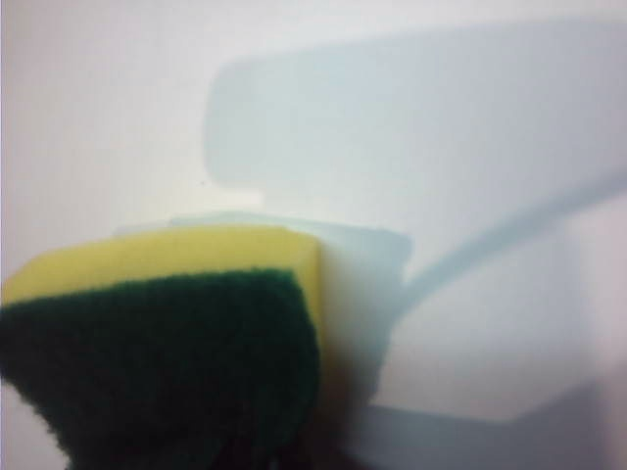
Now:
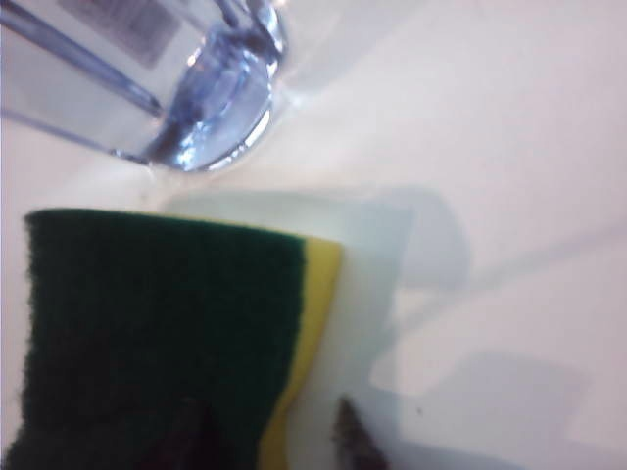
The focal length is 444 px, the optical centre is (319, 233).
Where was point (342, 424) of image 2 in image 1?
moved
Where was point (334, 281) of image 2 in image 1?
moved
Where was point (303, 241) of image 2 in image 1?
moved
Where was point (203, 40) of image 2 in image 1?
out of view
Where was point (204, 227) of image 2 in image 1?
moved
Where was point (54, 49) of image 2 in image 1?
out of view
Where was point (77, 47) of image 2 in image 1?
out of view
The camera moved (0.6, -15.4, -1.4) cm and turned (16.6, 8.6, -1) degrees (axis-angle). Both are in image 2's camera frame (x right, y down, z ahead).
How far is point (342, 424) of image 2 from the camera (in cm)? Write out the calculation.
Same point in image 1: it moved, so can't triangulate
Estimated depth: about 8.8 cm
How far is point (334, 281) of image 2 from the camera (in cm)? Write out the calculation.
Same point in image 1: it moved, so can't triangulate
Estimated depth: about 9.3 cm
